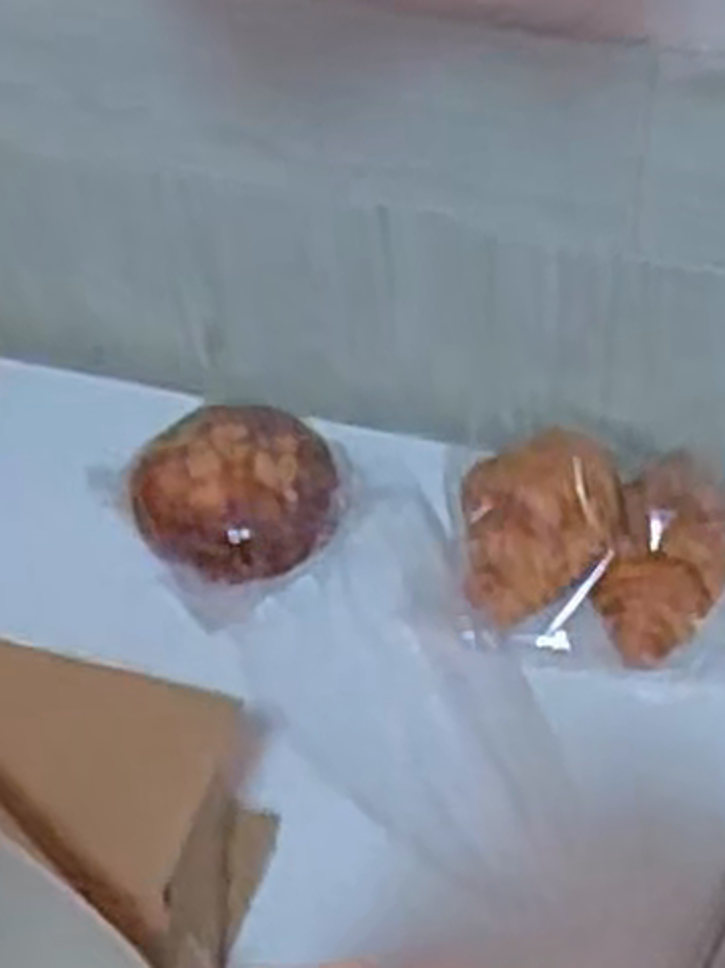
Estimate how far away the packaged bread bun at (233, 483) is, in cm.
81.2
